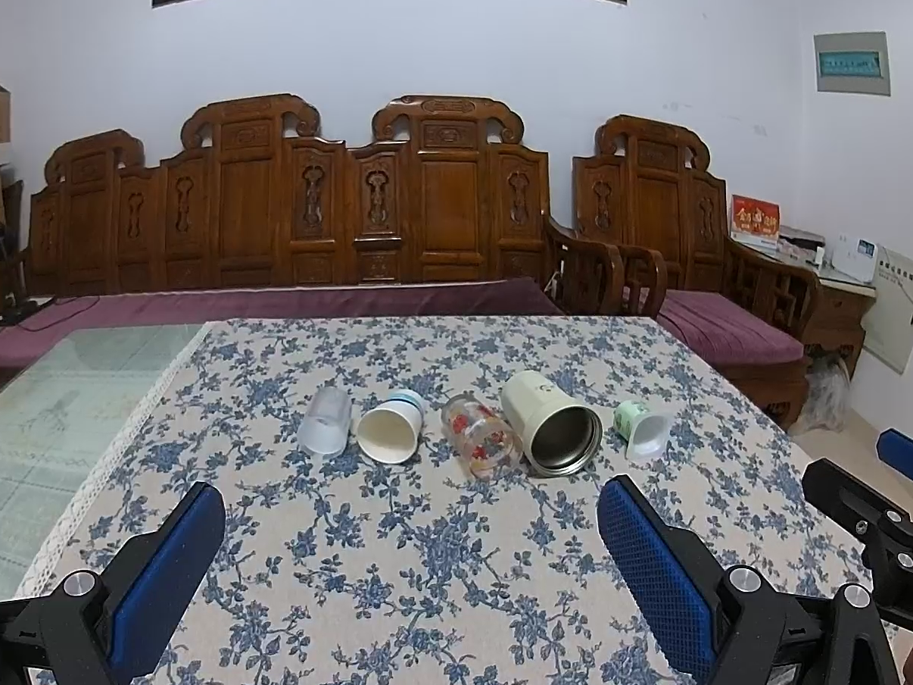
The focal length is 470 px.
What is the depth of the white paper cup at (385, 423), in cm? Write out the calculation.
True size ≈ 6.9 cm
Edge pixels: (361, 418), (420, 432)
Apparent size = √((420 - 361)² + (432 - 418)²) = 61 px
Distance from the camera = focal length · true size / apparent size = 470 · 6.9 / 61 = 53.2 cm
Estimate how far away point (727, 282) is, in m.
1.55
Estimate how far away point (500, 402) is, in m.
0.60
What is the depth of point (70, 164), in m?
1.41
